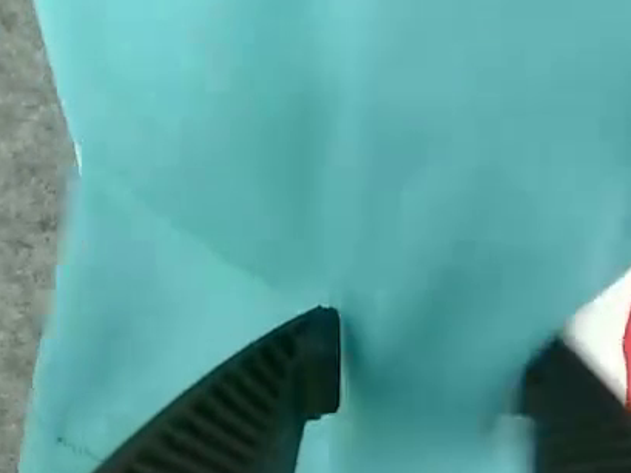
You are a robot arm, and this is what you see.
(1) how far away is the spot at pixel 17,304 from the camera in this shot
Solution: 21.2 cm
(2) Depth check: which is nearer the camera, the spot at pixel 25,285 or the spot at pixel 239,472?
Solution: the spot at pixel 239,472
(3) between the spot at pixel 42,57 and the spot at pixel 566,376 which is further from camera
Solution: the spot at pixel 42,57
